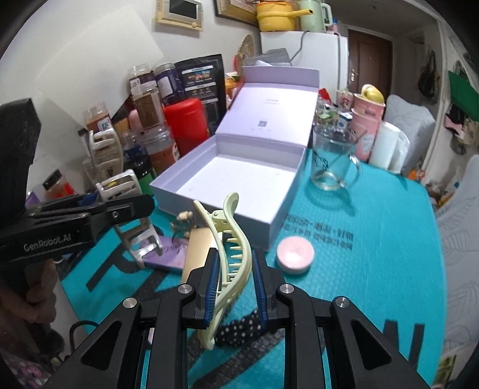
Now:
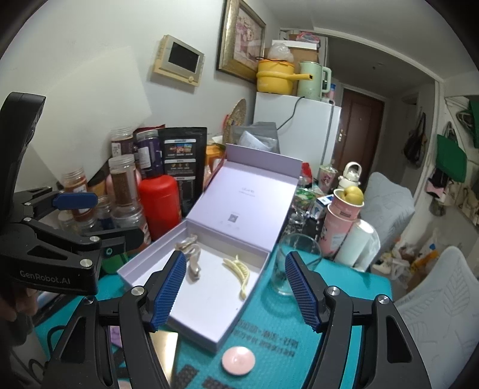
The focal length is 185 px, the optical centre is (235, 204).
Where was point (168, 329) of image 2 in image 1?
hidden
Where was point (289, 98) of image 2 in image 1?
[293, 33]
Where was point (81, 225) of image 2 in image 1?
[107, 158]
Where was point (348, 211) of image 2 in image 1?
[371, 110]
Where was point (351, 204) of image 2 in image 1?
[373, 102]
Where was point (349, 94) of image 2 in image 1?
[354, 35]
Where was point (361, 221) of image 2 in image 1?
[387, 123]
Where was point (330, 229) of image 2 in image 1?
[358, 130]
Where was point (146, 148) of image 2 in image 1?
[165, 78]
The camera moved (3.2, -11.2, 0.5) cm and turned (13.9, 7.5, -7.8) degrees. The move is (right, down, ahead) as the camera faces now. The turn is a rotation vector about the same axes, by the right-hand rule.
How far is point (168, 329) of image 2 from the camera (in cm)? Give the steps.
In image 1: hidden, so can't triangulate
Depth by eye ≈ 24.9 cm
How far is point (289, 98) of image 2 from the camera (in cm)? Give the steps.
In image 1: (293, 33)
Lens distortion: too large to triangulate
Depth by eye ≈ 88.8 cm
